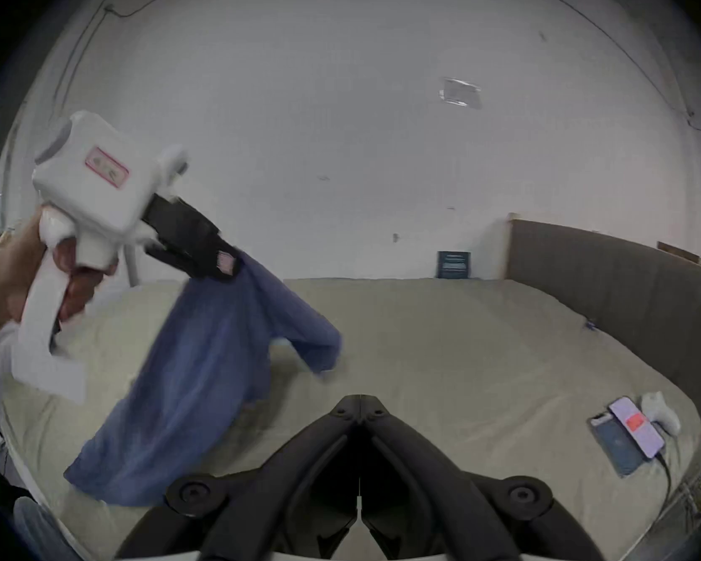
Input: What depth does the camera see point (508, 173) at? I need it in meters.
Output: About 0.986 m.
Input: Depth reading at point (344, 211)? I need it in meters.
Output: About 1.076 m.
Input: Point (546, 192) is how far from the camera? I need it in meters.
Output: About 0.992 m.
Input: Along the viewing direction, how far away is point (184, 180)? I need it in meters.
Output: About 1.026 m.
Input: How far away from the viewer does point (248, 206) sit? I need it in meters.
Output: About 1.071 m.
Input: So how far away from us is point (496, 154) in this picture? I need it in meters.
Output: About 0.965 m.
Input: Estimate the real-world distance between point (440, 214) and point (344, 211). I need it in meters.
Output: About 0.463 m.
